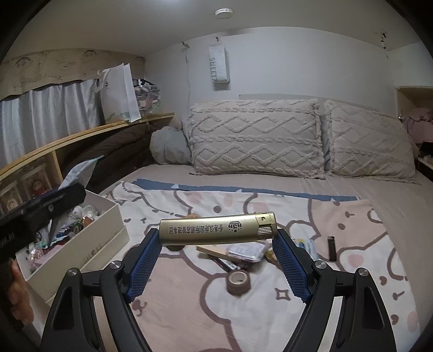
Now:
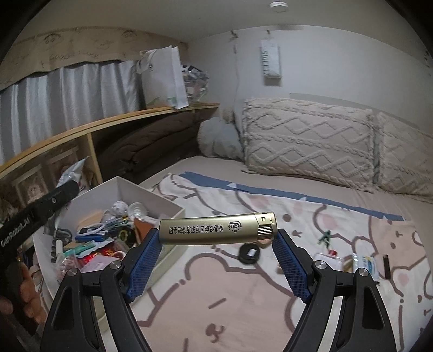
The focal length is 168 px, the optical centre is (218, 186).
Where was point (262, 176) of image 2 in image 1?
[208, 176]
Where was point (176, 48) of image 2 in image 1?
[128, 65]
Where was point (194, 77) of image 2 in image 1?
[146, 90]
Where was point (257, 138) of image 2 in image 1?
[200, 141]
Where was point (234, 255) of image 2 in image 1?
hidden
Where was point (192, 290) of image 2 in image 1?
hidden
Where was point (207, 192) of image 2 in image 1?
[150, 194]
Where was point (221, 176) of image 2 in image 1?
[168, 179]
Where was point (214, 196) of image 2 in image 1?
[156, 197]
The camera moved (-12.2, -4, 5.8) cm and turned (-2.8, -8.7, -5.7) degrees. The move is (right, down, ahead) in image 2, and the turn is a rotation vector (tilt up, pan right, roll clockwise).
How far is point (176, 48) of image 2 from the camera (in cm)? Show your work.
Same point in image 1: (128, 65)
Lens distortion: too large to triangulate
Depth by eye ≈ 65.1 cm
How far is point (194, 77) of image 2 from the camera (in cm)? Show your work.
Same point in image 1: (146, 90)
Lens distortion: too large to triangulate
Depth by eye ≈ 85.0 cm
